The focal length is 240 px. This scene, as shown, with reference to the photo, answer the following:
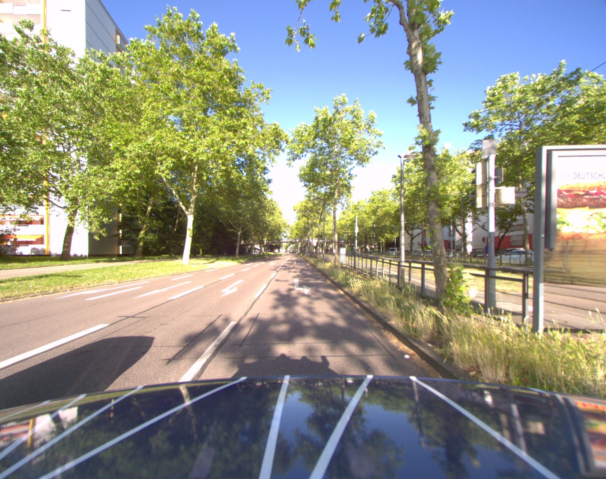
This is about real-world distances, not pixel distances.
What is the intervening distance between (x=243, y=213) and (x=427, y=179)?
3993 cm

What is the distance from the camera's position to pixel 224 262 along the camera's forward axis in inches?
1162

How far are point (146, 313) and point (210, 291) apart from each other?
357 centimetres

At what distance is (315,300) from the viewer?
8.13 meters

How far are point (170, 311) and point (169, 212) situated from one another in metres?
36.3

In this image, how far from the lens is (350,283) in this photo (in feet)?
30.7

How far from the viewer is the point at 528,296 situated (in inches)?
144

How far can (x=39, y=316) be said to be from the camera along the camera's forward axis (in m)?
6.35

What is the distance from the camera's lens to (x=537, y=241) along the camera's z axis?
3512 mm

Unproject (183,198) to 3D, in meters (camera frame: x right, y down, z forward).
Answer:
(-13.39, -4.49, 26.44)

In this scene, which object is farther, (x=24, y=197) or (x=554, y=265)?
(x=24, y=197)

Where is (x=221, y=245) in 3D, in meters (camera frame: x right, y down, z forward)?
(-18.83, 1.36, 54.09)

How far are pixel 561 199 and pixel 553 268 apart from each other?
90 cm

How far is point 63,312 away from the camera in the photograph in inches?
265

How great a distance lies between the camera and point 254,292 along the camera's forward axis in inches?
389

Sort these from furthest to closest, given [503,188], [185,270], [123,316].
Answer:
1. [185,270]
2. [123,316]
3. [503,188]

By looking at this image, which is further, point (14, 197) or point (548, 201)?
point (14, 197)

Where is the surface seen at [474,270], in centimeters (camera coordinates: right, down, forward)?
(1099, 207, 1658)

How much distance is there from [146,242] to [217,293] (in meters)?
30.3

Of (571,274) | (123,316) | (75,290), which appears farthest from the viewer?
(75,290)

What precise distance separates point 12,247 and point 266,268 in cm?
1949

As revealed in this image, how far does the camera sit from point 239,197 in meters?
27.5

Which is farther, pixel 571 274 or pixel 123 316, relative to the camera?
pixel 123 316
